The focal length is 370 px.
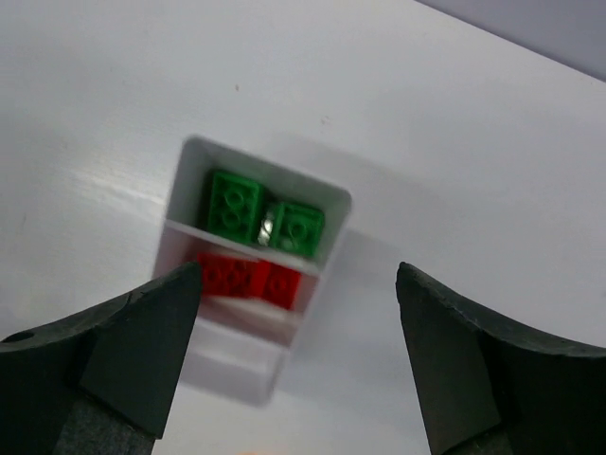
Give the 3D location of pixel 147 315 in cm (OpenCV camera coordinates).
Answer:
(-4.5, 2.5, 10.3)

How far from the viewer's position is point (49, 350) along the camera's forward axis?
0.216ft

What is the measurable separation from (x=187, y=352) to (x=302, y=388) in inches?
3.96

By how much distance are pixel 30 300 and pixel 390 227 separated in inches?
12.00

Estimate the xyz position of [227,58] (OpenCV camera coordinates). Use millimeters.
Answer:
(-73, -148, 328)

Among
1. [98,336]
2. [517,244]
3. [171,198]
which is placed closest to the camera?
[98,336]

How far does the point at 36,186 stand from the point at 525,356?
35.9 centimetres

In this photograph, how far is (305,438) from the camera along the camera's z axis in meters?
0.31

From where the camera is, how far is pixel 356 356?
32.3cm

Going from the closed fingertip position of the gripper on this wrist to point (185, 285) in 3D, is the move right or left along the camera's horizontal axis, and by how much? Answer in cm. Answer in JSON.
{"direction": "left", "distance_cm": 3.9}

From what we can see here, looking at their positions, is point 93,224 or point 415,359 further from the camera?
point 93,224

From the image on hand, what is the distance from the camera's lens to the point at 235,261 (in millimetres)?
287

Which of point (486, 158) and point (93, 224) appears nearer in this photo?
point (93, 224)

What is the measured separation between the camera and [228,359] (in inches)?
12.15

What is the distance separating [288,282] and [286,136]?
0.430 feet

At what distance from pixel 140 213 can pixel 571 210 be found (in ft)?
1.30

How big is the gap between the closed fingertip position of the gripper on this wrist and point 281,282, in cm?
13.4

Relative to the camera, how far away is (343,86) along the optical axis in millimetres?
338

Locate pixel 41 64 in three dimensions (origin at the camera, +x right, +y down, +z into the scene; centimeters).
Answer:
(-22.6, -13.5, 30.9)

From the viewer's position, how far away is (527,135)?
356 mm

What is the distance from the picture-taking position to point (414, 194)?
13.34 inches

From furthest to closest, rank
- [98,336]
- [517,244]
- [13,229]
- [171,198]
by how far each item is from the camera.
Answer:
[517,244] → [13,229] → [171,198] → [98,336]

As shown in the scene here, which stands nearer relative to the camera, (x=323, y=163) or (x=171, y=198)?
(x=171, y=198)

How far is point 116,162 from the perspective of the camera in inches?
12.24

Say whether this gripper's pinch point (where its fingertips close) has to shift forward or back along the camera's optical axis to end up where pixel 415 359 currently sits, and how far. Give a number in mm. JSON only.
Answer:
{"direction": "back", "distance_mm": 25}

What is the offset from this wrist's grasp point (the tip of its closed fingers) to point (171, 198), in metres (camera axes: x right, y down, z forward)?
(-0.069, -0.033, 0.049)

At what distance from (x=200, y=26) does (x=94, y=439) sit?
0.34m
